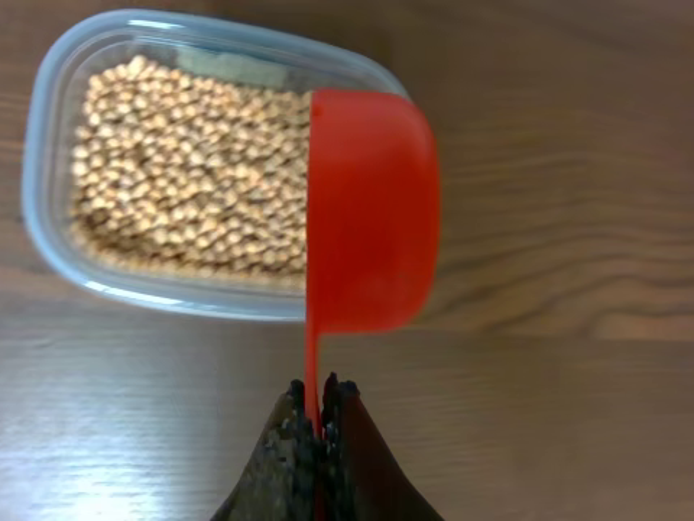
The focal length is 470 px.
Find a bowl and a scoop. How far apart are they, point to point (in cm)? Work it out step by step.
Bowl: pixel (230, 51), depth ≈ 19.8 cm
Scoop: pixel (372, 174), depth ≈ 10.0 cm
Difference across the image ≈ 8.3 cm
Depth difference = 19.8 - 10.0 = 9.8 cm
Distance = √(difference across the image² + depth difference²) = √(8.3² + 9.8²) = 12.8 cm
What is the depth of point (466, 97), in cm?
28.9
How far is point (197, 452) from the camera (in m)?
0.275
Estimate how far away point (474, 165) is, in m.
0.293
